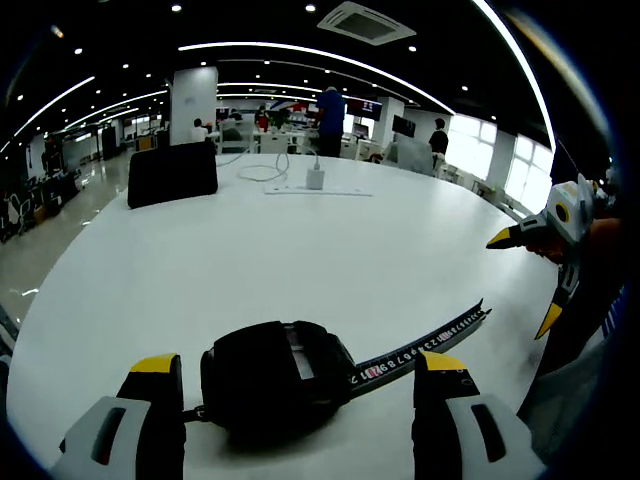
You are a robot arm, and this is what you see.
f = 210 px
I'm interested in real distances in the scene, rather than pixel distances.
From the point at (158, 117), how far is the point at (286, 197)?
I'd say 6283 mm.

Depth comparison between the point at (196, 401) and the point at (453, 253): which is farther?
the point at (453, 253)

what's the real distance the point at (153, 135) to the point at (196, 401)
The distance is about 6468 mm.

